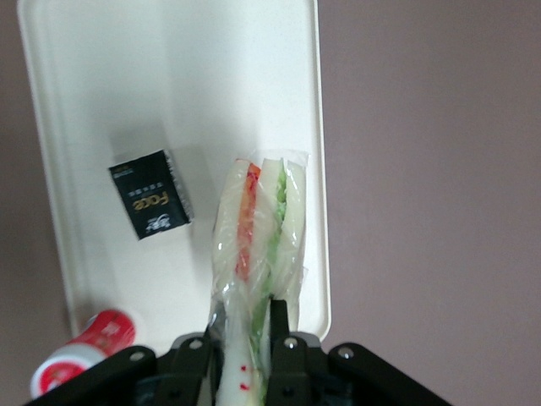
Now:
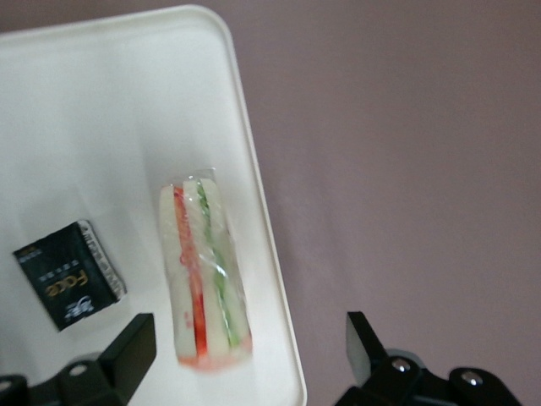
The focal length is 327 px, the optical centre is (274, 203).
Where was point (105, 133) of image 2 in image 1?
[191, 75]
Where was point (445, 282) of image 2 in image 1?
[463, 250]
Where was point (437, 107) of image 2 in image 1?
[489, 94]
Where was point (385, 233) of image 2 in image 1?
[419, 200]
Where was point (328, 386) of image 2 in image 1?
[347, 320]
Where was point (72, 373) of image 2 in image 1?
on the gripper
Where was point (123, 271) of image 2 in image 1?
[192, 198]
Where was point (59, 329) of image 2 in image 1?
[139, 238]
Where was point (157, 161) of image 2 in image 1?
[233, 107]
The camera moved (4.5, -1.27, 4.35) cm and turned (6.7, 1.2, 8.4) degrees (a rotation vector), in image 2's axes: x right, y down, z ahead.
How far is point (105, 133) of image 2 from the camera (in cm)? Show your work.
In image 1: (191, 75)
Lens distortion: small
With the camera's turn undone = (191, 75) rotated by (-6.7, -1.2, -8.4) degrees = (172, 130)
Disparity in x = 172 − 105 = 67 px
Pixels from centre = 172 − 274 = -102 px
Depth = (focal length × move right − pixels from centre × move ahead) / disparity = (327 × 4.5 − (-102) × 4.35) / 67 = (1471.5 − (-443.7)) / 67 = 1915.2 / 67 = 28.6 cm
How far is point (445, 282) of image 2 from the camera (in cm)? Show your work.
In image 1: (463, 250)
Lens distortion: small
With the camera's turn undone = (463, 250) rotated by (-6.7, -1.2, -8.4) degrees = (465, 261)
Disparity in y = 261 − 282 = -21 px
Pixels from centre = 261 − 203 = 58 px
Depth = (focal length × move down − pixels from centre × move ahead) / disparity = (327 × (-1.27) − 58 × 4.35) / (-21) = (-415.29 − 252.3) / (-21) = -667.59 / (-21) = 31.8 cm
